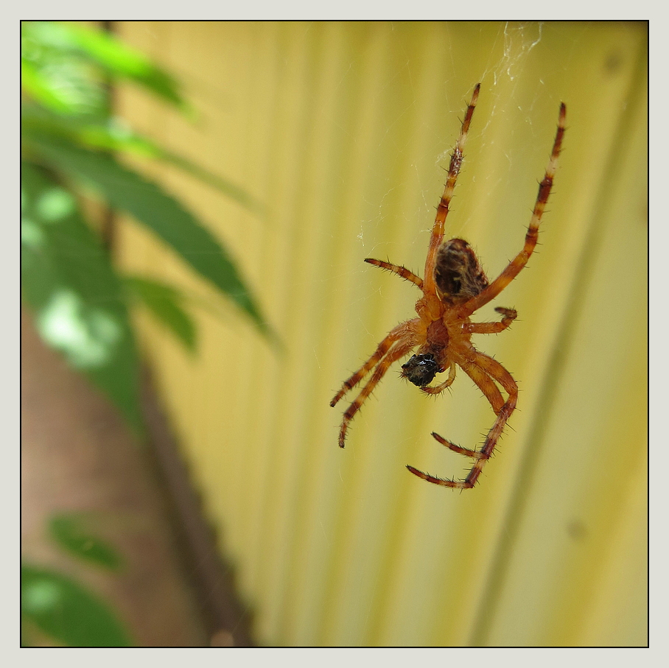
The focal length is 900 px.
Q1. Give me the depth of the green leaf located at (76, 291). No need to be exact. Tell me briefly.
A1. From the lens, the green leaf located at (76, 291) is about 15 centimeters away.

